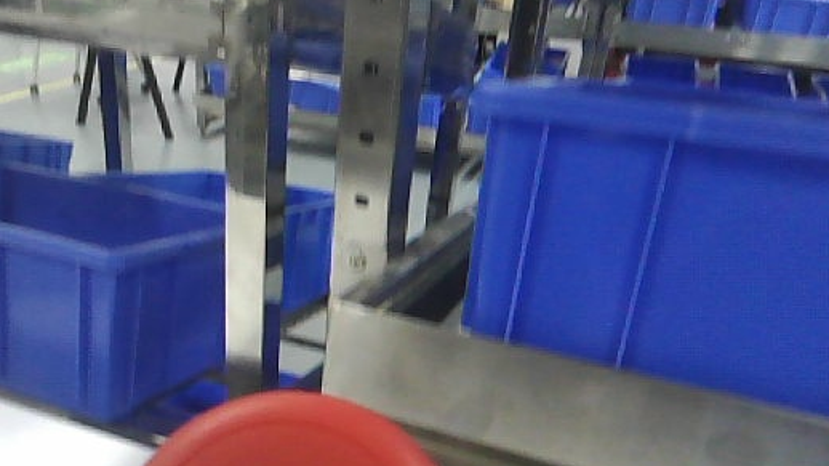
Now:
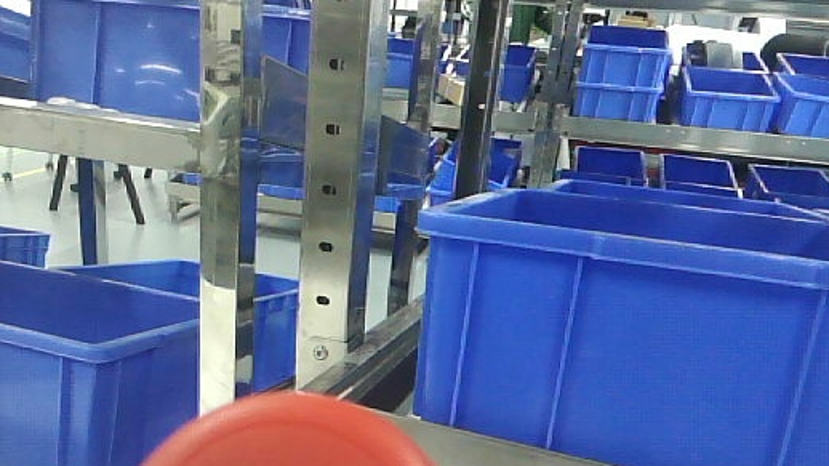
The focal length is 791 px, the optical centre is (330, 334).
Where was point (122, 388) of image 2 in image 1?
[145, 298]
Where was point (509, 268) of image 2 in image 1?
[584, 155]
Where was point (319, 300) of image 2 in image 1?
[357, 200]
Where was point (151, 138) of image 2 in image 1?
[171, 12]
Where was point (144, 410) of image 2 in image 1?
[169, 323]
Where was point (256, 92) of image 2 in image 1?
out of view
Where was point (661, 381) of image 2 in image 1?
[758, 289]
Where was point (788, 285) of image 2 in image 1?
out of view
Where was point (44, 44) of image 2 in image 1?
out of view
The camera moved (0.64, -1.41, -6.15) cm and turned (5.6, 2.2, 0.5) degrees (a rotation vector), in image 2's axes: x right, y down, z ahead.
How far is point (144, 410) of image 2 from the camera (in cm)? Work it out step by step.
Same point in image 1: (169, 323)
Lens distortion: small
Without the rotation = (169, 323) rotated by (-5.6, -2.2, -0.5) degrees = (137, 402)
Parallax in y = 402 − 410 = -8 px, too small to triangulate
Estimated depth ≈ 86.7 cm
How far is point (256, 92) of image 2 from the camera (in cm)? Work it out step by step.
Same point in image 1: out of view, so can't triangulate
Estimated depth ≈ 64.6 cm
